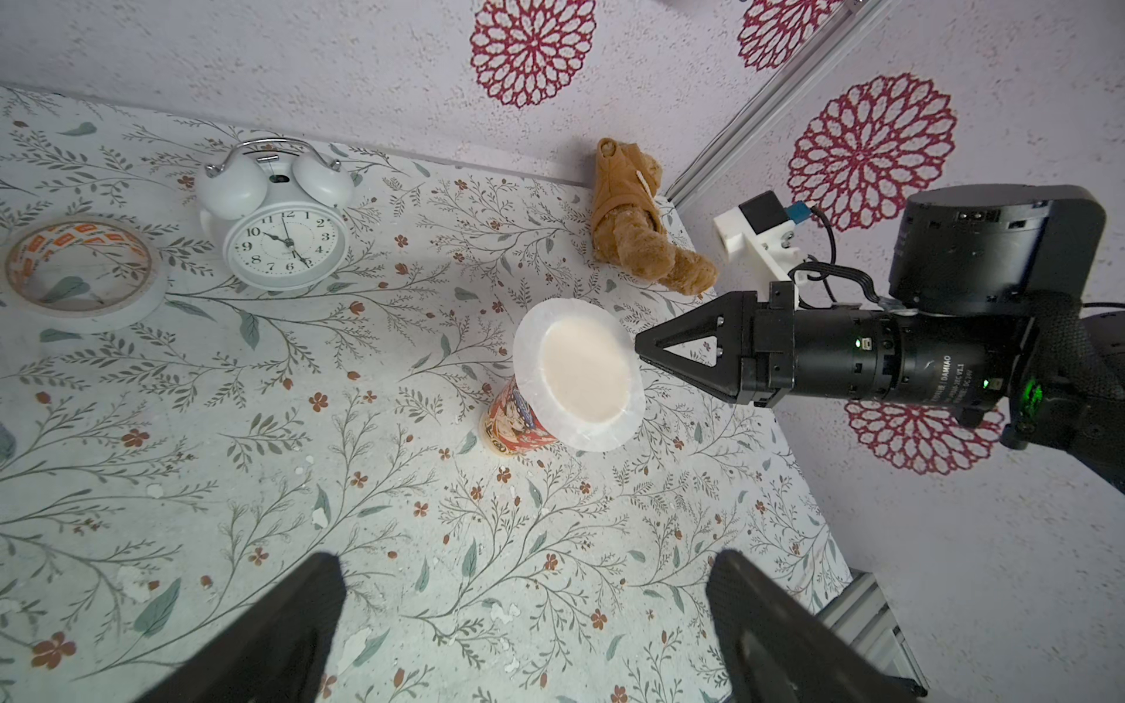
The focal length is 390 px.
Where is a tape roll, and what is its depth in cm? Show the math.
Location: (84, 279)
Opposite edges: (75, 217), (90, 332)
Apparent span = sqrt((90 - 75)^2 + (332 - 217)^2) = 116 px
Physical span: about 9.6 cm
Depth = focal length * physical span / apparent span = 390 * 9.6 / 116 = 32.3 cm
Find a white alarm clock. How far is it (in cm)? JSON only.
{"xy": [271, 196], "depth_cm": 30.9}
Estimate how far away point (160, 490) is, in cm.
29.5
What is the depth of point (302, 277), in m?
0.386
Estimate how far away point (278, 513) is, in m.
0.321
